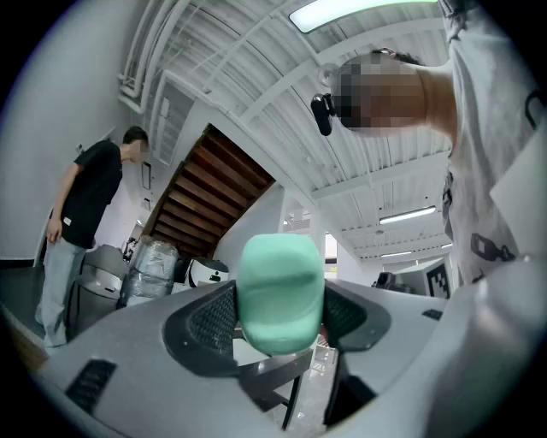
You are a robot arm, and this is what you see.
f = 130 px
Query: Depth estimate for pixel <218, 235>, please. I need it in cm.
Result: 243.4 cm
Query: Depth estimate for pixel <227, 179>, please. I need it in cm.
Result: 189.2 cm
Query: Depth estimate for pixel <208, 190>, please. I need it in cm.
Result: 195.3 cm
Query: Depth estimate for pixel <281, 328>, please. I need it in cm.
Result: 6.6 cm
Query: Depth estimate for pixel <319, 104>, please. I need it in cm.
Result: 23.3 cm
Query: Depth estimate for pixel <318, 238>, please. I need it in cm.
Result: 220.9 cm
